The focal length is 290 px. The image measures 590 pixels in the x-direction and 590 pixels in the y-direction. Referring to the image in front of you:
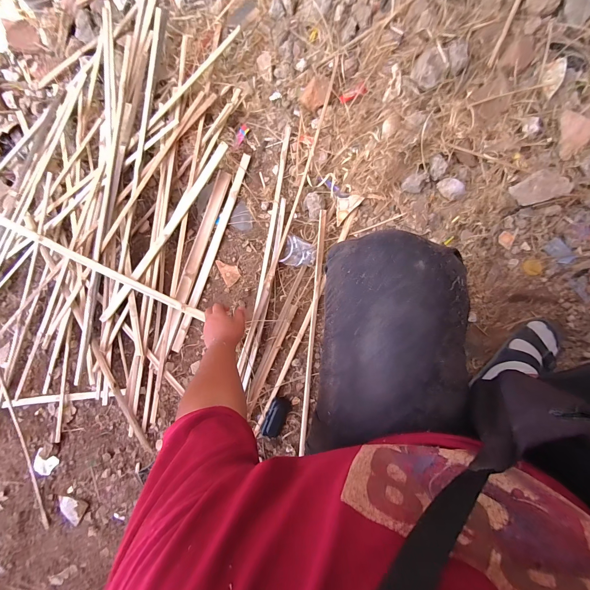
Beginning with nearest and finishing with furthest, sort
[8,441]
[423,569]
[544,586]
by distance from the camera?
[423,569] → [544,586] → [8,441]

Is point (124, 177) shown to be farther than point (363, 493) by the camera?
Yes

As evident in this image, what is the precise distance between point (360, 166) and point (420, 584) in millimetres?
719

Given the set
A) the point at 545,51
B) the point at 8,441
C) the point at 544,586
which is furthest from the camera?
the point at 8,441

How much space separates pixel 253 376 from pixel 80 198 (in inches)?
26.63

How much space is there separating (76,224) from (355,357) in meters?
0.87

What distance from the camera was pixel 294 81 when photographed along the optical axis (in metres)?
0.72

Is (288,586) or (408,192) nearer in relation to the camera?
(288,586)

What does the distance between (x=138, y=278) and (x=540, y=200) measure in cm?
97.3

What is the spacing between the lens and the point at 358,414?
0.36 m

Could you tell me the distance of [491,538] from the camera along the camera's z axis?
9.27 inches

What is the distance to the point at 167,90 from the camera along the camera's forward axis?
0.75 m

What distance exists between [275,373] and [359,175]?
1.819 ft

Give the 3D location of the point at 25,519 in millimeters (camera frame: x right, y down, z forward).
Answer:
(-837, 698, 891)

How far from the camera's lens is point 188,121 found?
0.74 m

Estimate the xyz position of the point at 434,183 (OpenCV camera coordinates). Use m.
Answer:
(0.333, -0.265, 0.685)

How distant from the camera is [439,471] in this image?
0.918 feet

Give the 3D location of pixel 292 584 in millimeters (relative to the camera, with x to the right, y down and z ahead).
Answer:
(-1, 185, 184)

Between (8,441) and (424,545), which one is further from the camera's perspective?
(8,441)

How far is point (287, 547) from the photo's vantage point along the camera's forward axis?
0.670 feet

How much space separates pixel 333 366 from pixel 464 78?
2.403ft

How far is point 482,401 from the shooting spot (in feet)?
1.10

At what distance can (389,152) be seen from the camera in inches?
26.15
